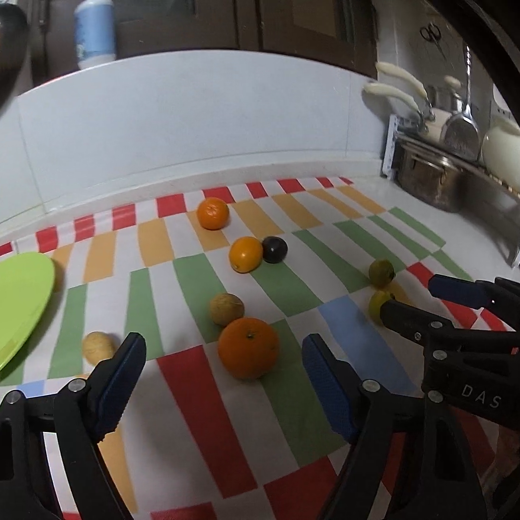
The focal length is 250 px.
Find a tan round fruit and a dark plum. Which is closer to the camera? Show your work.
Tan round fruit: at (226, 309), depth: about 18.0 cm
Dark plum: at (274, 249), depth: about 24.0 cm
Compare the depths: 18.0 < 24.0
Answer: tan round fruit
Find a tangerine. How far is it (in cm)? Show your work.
Position in the image: (212, 213)
Opposite edges: (196, 214), (229, 214)
Apparent span = 229 - 196 = 33 px
Physical span: about 4.1 cm
Depth = focal length * physical span / apparent span = 250 * 4.1 / 33 = 31.1 cm
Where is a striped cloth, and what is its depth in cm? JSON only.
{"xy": [162, 288], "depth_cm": 23.1}
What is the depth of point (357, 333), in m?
0.175
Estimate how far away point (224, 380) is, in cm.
15.6
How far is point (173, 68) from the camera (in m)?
0.256
